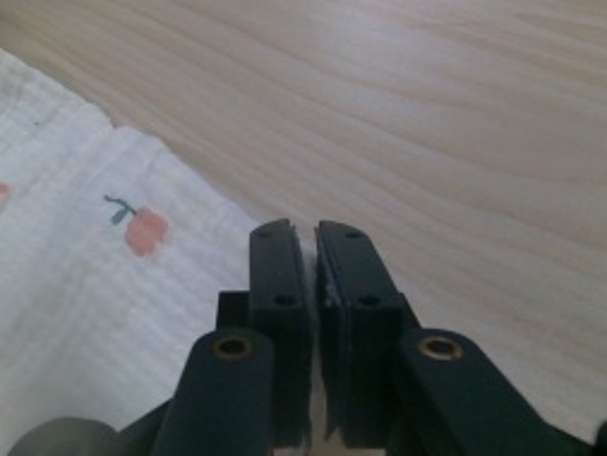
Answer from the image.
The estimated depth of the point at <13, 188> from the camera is 18.1 centimeters.
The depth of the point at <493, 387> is 6.3 centimeters.
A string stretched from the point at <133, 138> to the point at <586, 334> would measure 15.4 centimeters.
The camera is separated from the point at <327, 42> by 20.4 centimeters.
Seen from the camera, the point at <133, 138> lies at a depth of 18.8 centimeters.
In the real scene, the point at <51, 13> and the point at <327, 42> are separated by 14.7 centimeters, point to point.
